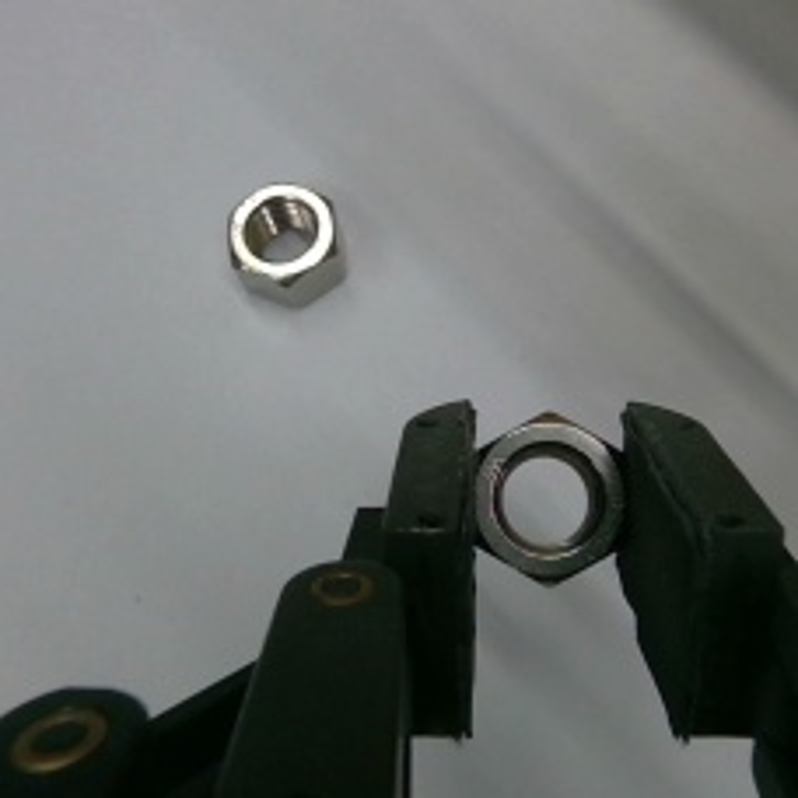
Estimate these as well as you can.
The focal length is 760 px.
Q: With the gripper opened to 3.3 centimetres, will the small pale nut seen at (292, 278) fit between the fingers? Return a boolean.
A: True
